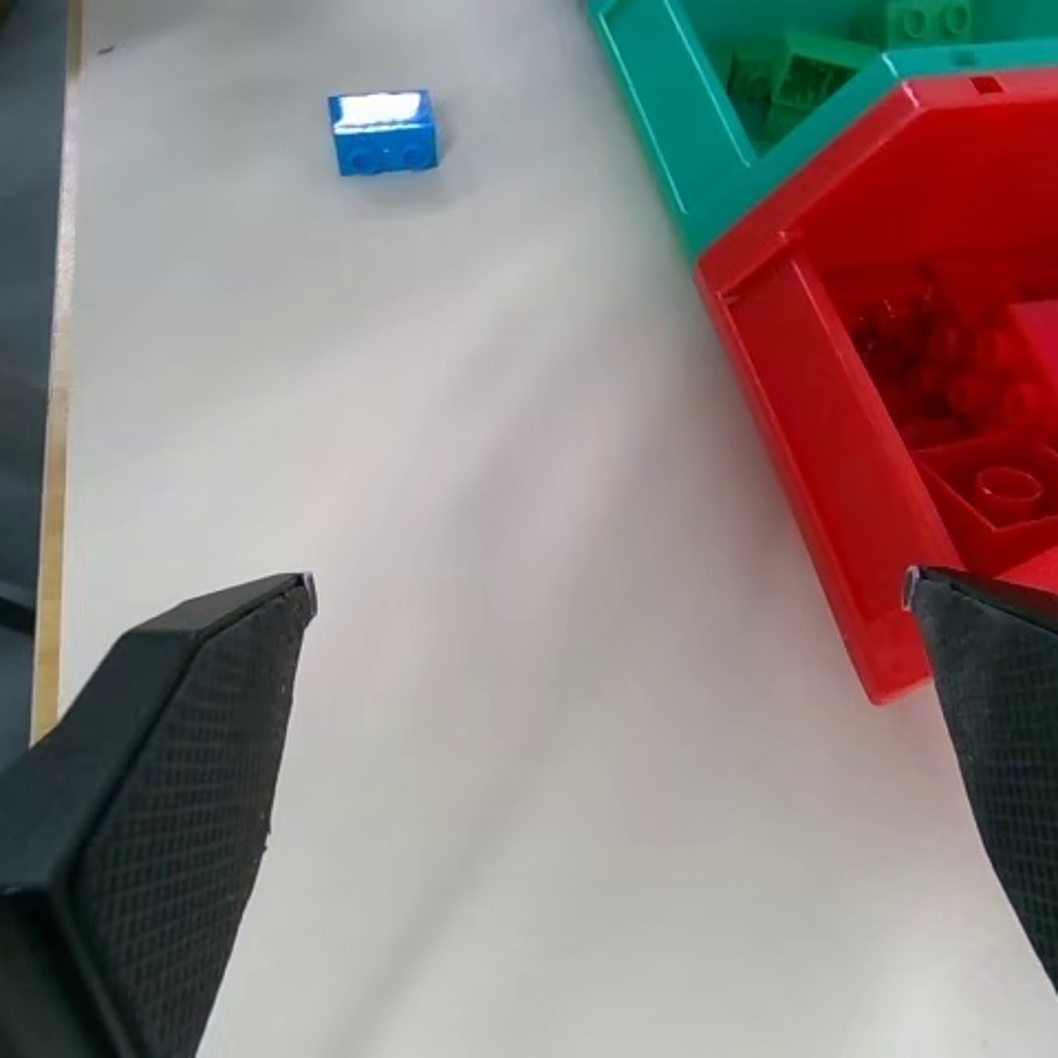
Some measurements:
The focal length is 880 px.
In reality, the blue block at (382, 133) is 32mm wide.
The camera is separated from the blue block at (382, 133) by 276mm.
